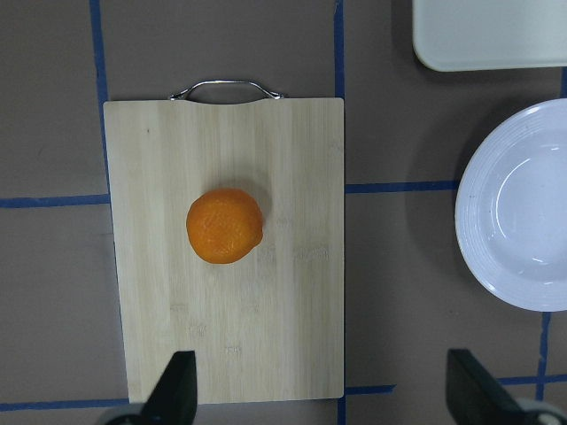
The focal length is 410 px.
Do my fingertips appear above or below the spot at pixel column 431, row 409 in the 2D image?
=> above
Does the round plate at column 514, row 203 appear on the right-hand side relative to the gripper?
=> yep
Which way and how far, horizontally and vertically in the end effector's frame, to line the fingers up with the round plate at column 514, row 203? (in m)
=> 0.237 m to the right, 0.039 m up
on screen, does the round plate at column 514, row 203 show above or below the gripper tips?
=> above
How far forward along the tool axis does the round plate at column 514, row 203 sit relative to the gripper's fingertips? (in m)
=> 0.291 m
